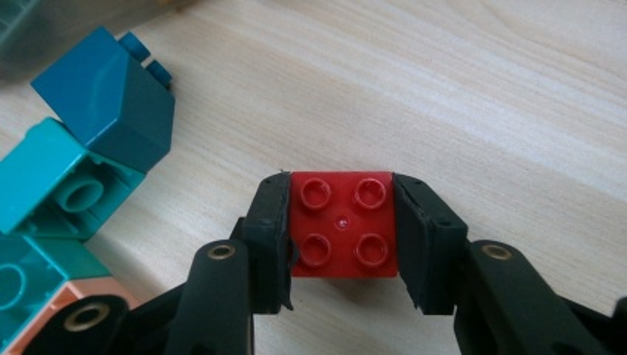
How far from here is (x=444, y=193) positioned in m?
0.116

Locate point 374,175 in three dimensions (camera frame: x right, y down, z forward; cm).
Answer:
(1.8, -0.1, 9.1)

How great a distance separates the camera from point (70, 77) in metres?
0.100

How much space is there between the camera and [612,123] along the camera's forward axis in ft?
0.390

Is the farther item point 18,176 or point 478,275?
point 18,176

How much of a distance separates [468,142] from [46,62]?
0.568 feet

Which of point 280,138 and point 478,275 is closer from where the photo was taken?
point 478,275

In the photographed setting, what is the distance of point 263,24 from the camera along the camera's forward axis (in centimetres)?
13.8

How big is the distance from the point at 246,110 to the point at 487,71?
0.097 m

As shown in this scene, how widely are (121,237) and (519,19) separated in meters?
0.179

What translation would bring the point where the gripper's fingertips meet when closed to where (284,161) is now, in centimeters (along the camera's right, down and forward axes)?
(-2.0, -1.2, 1.0)

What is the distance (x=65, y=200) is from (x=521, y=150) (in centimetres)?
15.7

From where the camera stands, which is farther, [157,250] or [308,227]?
[157,250]

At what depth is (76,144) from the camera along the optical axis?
95mm

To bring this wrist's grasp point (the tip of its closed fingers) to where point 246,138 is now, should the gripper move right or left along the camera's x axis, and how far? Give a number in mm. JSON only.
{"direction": "left", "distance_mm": 35}

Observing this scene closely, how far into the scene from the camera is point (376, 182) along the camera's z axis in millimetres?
90

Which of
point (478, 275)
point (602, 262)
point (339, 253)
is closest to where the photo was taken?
point (478, 275)

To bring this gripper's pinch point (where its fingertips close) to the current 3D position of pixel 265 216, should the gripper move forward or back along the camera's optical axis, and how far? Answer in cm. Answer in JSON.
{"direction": "back", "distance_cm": 4.0}

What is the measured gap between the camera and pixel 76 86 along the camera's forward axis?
0.326ft

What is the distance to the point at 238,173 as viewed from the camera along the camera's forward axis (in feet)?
0.401

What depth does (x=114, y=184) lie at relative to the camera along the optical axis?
0.389 ft

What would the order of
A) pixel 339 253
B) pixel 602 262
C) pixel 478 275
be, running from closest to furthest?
pixel 478 275
pixel 339 253
pixel 602 262

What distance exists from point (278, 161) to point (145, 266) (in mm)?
62

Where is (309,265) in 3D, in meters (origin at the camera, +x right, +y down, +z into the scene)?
(-0.001, 0.023, 0.085)

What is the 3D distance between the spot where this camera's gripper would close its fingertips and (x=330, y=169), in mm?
13

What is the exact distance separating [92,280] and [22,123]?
0.268ft

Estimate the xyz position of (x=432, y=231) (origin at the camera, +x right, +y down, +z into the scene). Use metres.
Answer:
(0.026, 0.012, 0.070)
